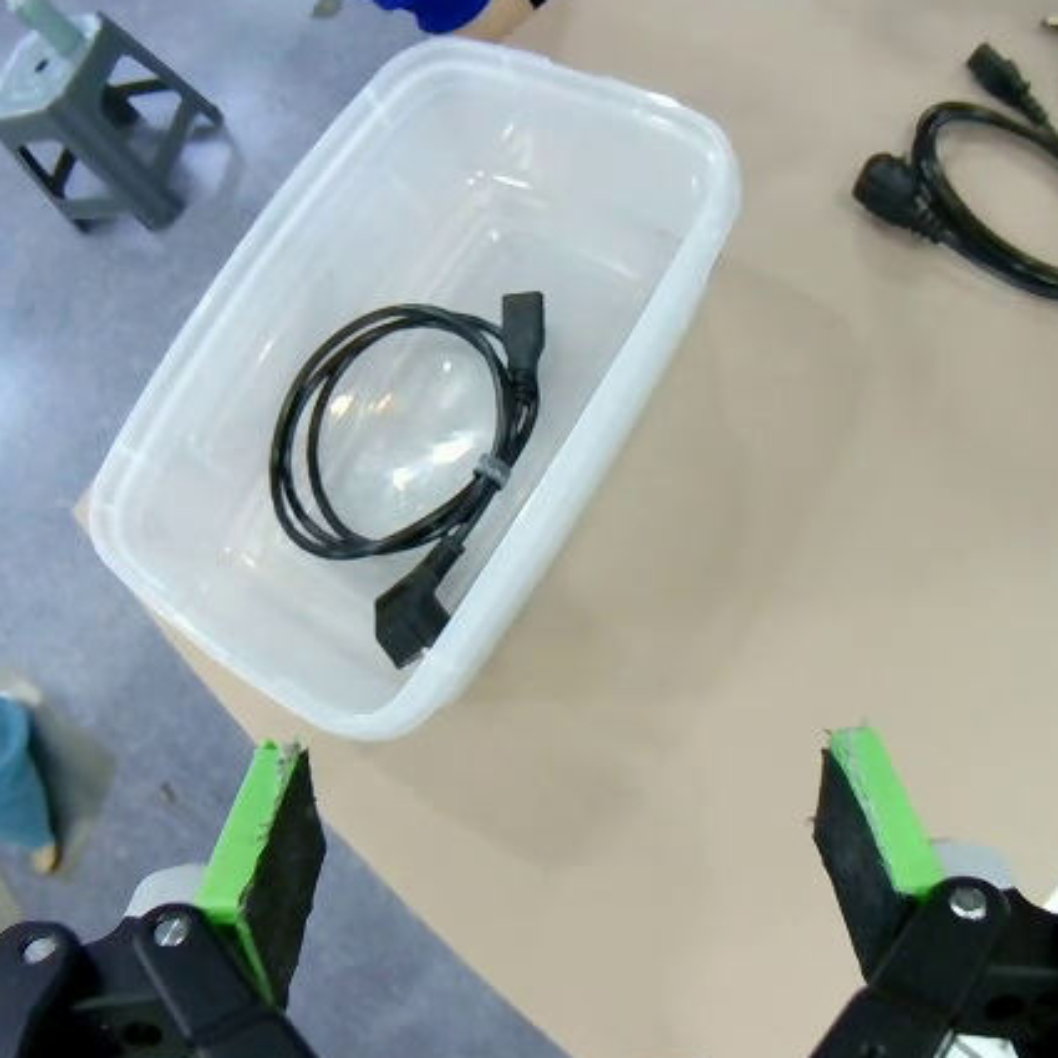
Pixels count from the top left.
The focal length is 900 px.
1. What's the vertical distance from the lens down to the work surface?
46.2 cm
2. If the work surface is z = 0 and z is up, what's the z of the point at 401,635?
5.3 cm
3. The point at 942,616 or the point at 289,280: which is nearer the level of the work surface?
the point at 942,616
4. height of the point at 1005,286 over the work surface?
0.0 cm
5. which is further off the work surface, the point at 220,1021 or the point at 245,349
the point at 220,1021
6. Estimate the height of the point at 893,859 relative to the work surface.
34.6 cm
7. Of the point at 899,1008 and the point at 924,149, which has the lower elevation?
the point at 924,149
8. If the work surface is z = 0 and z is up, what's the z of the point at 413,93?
10.2 cm
